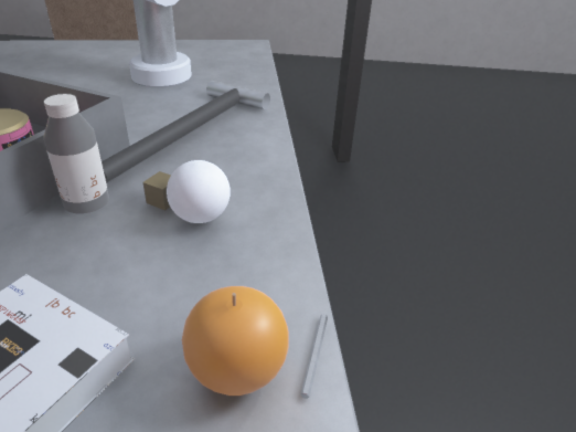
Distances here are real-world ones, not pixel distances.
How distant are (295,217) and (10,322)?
0.29 meters

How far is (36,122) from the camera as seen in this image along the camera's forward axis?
663 mm

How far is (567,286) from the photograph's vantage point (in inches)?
59.40

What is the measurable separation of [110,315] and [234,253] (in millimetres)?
130

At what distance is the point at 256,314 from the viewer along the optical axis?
0.30 m

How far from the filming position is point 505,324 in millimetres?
1367

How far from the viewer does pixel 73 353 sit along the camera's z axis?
316 millimetres

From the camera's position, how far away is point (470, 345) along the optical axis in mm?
1298

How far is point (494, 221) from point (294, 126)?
1091mm

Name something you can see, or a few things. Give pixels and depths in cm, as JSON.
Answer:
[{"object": "block", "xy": [157, 190], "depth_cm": 49.7}, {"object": "bottle", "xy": [74, 156], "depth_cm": 45.7}, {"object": "hammer", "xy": [183, 126], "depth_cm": 64.0}]

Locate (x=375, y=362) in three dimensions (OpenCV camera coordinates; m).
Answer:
(0.232, 0.391, 1.234)

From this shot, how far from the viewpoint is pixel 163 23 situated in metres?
0.77

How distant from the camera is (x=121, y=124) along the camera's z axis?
0.59 metres

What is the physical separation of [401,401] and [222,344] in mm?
987

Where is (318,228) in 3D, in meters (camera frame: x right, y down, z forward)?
(0.111, 0.045, 1.700)
